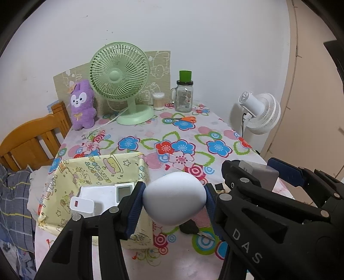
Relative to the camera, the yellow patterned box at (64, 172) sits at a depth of 214 mm.
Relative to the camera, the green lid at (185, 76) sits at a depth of 485 mm.
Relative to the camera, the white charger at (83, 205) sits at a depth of 180 mm.
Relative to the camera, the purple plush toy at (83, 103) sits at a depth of 447 mm.
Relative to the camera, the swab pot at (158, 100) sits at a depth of 579 mm.
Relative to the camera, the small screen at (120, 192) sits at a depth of 250 mm.
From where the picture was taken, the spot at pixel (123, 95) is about 411 mm away.
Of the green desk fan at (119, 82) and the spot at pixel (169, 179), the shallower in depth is the spot at pixel (169, 179).
